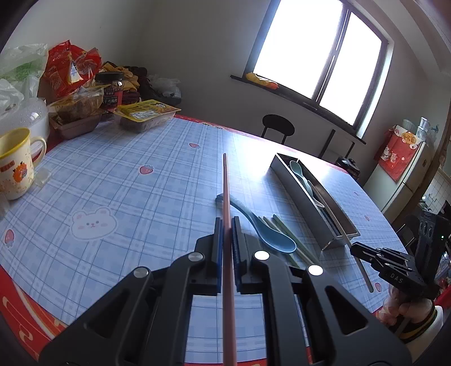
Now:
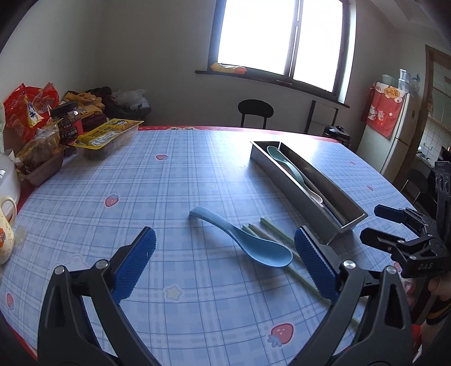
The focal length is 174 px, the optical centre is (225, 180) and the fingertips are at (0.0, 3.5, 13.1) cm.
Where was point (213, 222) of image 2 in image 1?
[238, 207]
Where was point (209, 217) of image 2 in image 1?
[235, 203]
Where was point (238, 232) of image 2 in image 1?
[256, 220]
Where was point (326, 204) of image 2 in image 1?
[327, 218]
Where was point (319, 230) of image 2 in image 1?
[318, 237]
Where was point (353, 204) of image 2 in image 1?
[349, 224]
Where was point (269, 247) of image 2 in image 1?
[278, 237]
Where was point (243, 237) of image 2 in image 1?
[259, 225]
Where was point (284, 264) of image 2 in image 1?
[289, 251]
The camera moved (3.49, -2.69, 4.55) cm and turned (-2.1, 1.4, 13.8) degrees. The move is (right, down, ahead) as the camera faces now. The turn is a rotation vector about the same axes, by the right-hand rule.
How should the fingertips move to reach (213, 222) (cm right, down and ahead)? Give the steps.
Match in image 1: (238, 207)
Lens distortion: small
Without the rotation = (238, 207) rotated by (2.1, -1.4, -13.8) degrees = (239, 197)
Disparity in x = 239 − 213 = 26 px
Pixels from centre = 239 − 225 = 14 px
Depth = (focal length × move right − pixels from centre × move ahead) / disparity = (174 × 3.49 − 14 × 4.55) / 26 = (607.26 − 63.7) / 26 = 543.56 / 26 = 20.9 cm
Right of the camera = (x − centre x) × depth / focal length = (213 − 225) × 20.9 / 174 = -1.4 cm
Down from the camera = (y − centre y) × depth / focal length = (222 − 180) × 20.9 / 174 = 5.0 cm
Offset = (right, down, depth) − fingertips = (-1.4, 5.0, 20.9) − (0.0, 3.5, 13.1) = (-1.4, 1.5, 7.8) cm
Between the fingers? no
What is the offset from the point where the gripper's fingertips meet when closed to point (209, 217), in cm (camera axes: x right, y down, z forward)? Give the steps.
Match in image 1: (235, 203)
Lens distortion: small
Without the rotation = (235, 203) rotated by (2.1, -1.4, -13.8) degrees = (235, 194)
Disparity in x = 235 − 209 = 26 px
Pixels from centre = 235 − 225 = 10 px
Depth = (focal length × move right − pixels from centre × move ahead) / disparity = (174 × 3.49 − 10 × 4.55) / 26 = (607.26 − 45.5) / 26 = 561.76 / 26 = 21.6 cm
Right of the camera ≈ -2.1 cm
Down from the camera ≈ 4.7 cm
Offset = (right, down, depth) − fingertips = (-2.1, 4.7, 21.6) − (0.0, 3.5, 13.1) = (-2.1, 1.2, 8.5) cm
Between the fingers? no
